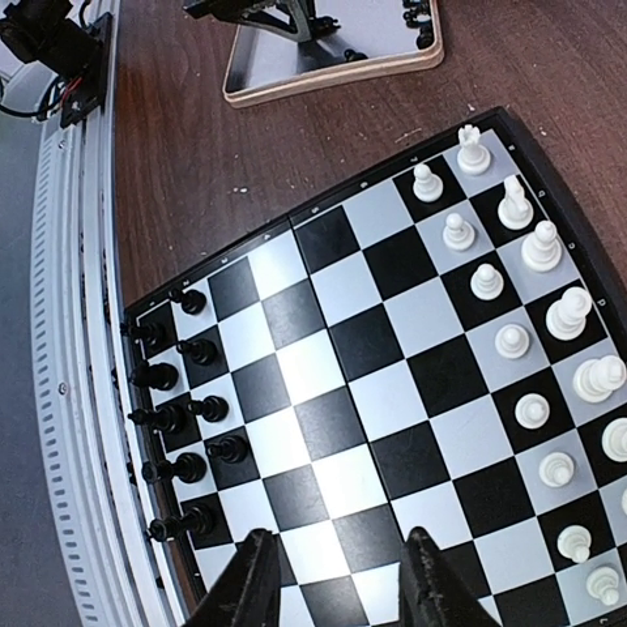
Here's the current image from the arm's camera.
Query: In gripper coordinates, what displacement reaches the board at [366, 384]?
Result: Right 0.6 inches, then down 1.3 inches, then forward 4.8 inches.
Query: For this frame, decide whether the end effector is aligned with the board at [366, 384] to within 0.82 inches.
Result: Nope.
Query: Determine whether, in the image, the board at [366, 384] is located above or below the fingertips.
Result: Above.
